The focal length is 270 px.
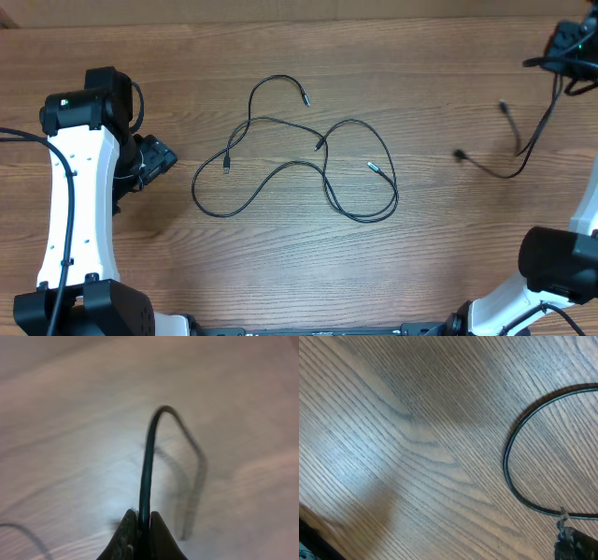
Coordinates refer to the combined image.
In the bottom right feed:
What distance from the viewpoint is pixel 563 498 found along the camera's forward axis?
286 mm

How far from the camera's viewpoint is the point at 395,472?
0.951 ft

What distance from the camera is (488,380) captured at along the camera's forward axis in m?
0.247

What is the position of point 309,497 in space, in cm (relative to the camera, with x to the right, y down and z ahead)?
(-16.8, 6.0, 31.0)

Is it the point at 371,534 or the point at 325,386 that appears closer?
the point at 325,386

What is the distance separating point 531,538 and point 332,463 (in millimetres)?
237

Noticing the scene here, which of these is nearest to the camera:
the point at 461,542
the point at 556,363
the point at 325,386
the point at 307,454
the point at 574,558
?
the point at 574,558

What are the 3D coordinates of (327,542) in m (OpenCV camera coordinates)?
(-0.156, 0.122, 0.335)

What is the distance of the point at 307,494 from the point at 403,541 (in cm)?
13.0

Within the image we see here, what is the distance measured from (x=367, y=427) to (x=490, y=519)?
16.7 cm

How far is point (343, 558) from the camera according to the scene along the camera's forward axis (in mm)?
341

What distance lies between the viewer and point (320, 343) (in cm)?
24.4

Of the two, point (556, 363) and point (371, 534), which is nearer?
point (556, 363)

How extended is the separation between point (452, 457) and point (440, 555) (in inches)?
5.15

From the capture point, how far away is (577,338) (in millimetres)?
230

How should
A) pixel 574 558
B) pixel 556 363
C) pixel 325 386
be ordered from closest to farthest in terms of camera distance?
pixel 574 558 < pixel 556 363 < pixel 325 386

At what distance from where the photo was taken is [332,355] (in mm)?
247

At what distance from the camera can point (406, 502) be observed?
0.303 meters

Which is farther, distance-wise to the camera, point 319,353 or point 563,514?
point 563,514

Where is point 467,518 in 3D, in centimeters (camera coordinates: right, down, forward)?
(2.1, 7.9, 30.4)

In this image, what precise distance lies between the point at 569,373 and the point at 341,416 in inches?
8.64

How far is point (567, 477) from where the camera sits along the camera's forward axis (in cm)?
27.7

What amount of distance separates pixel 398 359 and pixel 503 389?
10.0 centimetres
